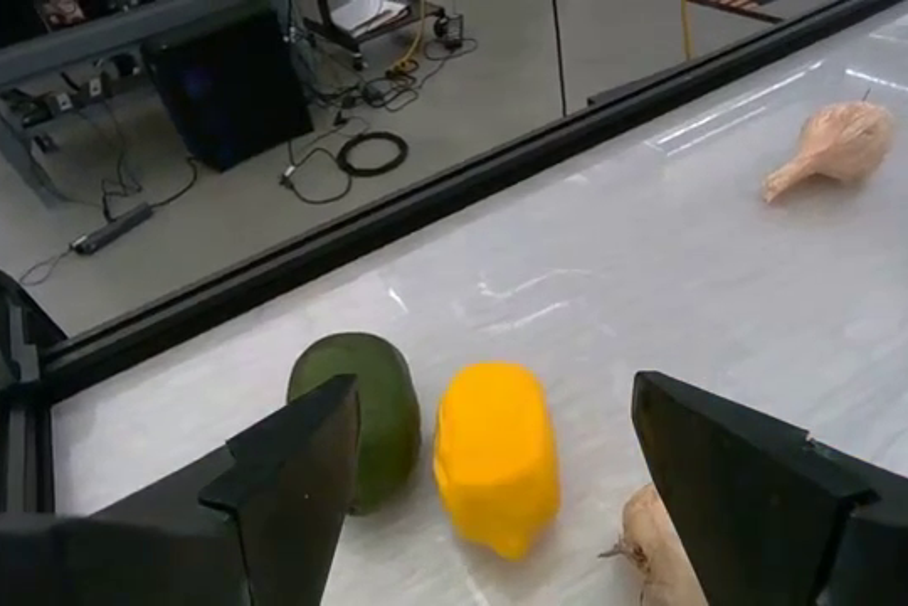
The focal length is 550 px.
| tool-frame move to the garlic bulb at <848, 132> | 19.9 centimeters to the right; 4.6 centimeters up; 19.8 centimeters forward |
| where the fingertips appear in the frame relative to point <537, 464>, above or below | above |
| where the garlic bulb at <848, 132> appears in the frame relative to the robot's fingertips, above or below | above |
